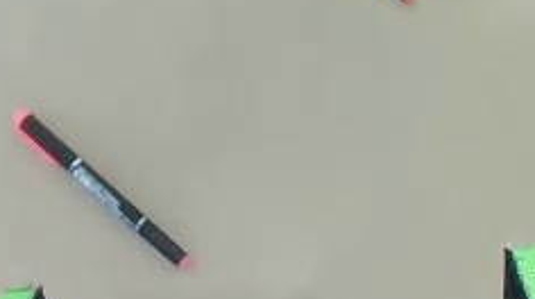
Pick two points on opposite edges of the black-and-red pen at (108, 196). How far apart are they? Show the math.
Actual size ≈ 13.5 cm
Edge pixels: (16, 116), (186, 263)
Size in the image = sqrt((186 - 16)^2 + (263 - 116)^2) = 225 px
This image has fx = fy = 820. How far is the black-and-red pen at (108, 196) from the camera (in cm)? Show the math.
Distance = focal length * actual size / size in the image = 820 * 13.5 / 225 = 49.2 cm
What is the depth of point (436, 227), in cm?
47.7
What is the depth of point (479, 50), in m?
0.51
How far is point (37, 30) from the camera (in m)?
0.51
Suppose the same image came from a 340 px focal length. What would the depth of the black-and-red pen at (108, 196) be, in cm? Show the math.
Distance = focal length * actual size / size in the image = 340 * 13.5 / 225 = 20.4 cm
